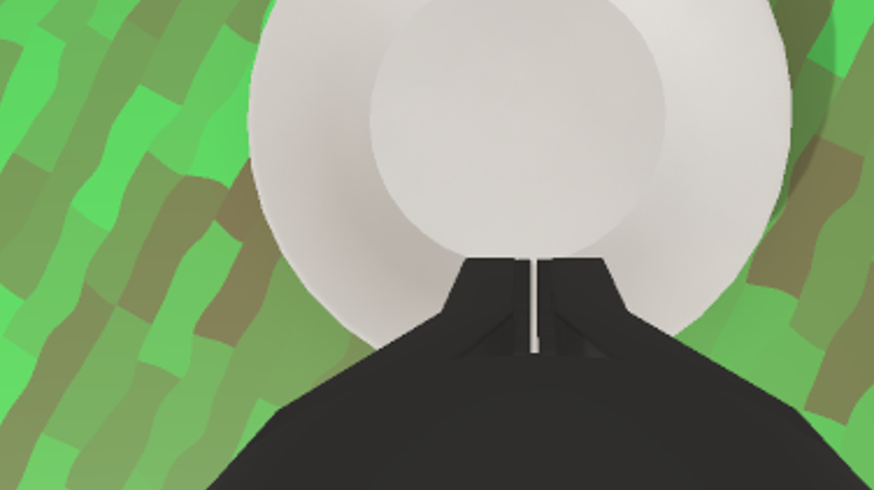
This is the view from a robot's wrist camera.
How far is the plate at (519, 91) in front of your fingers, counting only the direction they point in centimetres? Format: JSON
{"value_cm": 21.8}
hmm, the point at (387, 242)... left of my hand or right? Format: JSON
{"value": "left"}
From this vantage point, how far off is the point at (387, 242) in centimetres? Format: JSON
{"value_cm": 35.2}
